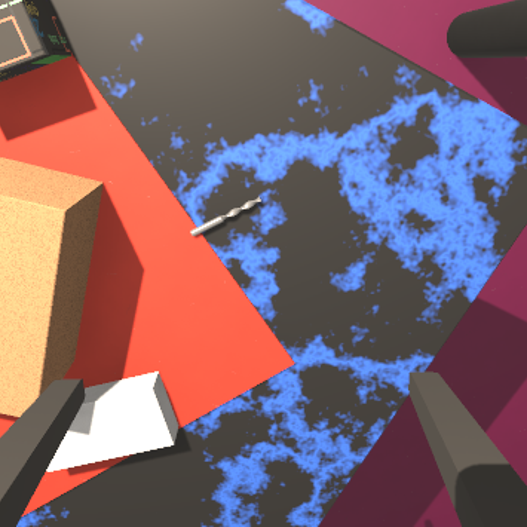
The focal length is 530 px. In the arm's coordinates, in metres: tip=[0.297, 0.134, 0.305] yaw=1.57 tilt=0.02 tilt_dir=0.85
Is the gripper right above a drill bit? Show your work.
Drill bit: pixel (223, 217)
Going straight down, the gripper lands at: (258, 173)
Gap right in the picture ~ -0.030 m
Gap up in the picture ~ -0.034 m
Picture right, in the arm's axes = (cos(yaw), sin(yaw)) = (cos(1.57), sin(1.57)) = (0.001, 1.000)
Picture up, in the arm's axes = (-sin(yaw), cos(yaw)) = (-1.000, 0.001)
Move = gap right * picture right + gap up * picture up = -0.030 * (0.001, 1.000) + (-0.034) * (-1.000, 0.001) = (0.034, -0.030) m
Target = tip + move = (0.297, 0.134) + (0.034, -0.030) = (0.331, 0.104) m
Distance to move = sqrt(0.034**2 + (-0.030)**2) = 0.045 m
Lined up (within 0.02 m)? 0.045 >= 0.02, so no
